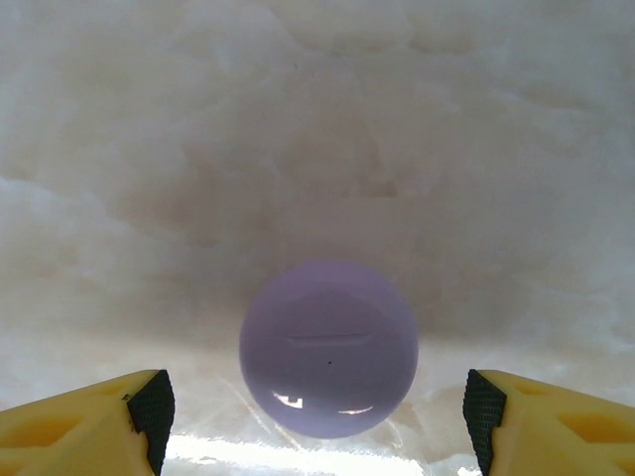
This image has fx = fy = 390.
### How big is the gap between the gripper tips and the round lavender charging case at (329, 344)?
1.2cm

